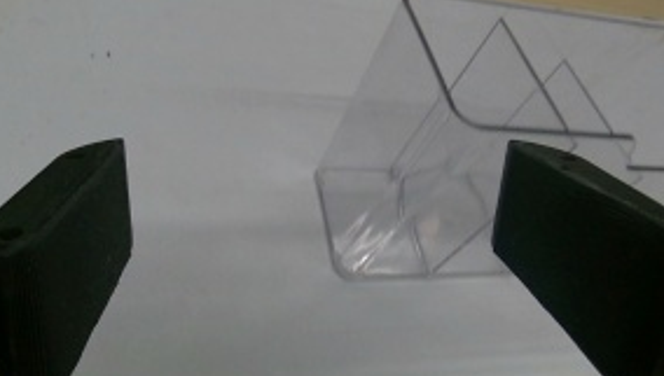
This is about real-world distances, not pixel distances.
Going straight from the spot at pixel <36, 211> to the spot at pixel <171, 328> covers 125 millimetres.
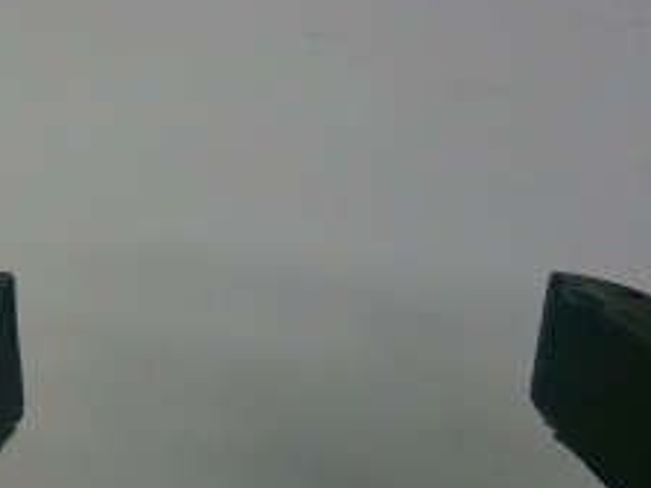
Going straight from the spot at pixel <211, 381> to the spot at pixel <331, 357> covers 30 millimetres.
